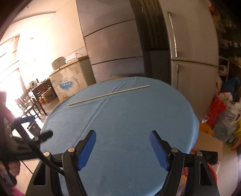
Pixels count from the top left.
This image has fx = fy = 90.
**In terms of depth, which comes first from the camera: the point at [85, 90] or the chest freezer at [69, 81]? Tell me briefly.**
The point at [85, 90], by the look of it.

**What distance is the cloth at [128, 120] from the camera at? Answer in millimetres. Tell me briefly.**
Around 364mm.

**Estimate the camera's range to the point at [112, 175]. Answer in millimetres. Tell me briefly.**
201mm.

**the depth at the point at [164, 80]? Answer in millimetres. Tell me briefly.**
Roughly 1374mm.

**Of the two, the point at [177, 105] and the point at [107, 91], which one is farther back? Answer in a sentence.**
The point at [107, 91] sits farther back.

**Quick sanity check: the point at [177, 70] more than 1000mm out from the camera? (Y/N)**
N

